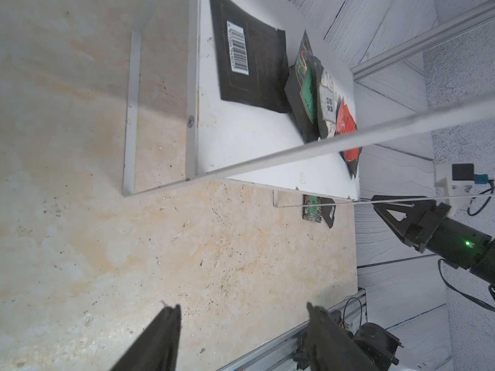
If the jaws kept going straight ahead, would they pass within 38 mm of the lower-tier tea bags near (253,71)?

no

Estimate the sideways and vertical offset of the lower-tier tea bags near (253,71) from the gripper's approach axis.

15 mm right, then 91 mm up

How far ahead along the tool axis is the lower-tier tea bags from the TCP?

138 mm

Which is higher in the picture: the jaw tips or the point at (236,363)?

the jaw tips

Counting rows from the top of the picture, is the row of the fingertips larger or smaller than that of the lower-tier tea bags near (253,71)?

larger

